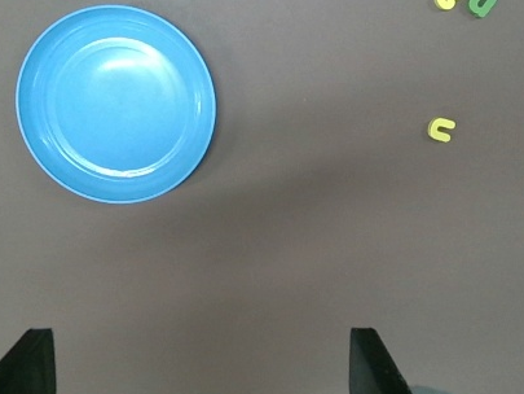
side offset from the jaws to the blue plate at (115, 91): Left 11 centimeters
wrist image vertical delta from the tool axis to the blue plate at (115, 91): Up 9 centimeters
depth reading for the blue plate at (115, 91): 51 centimeters
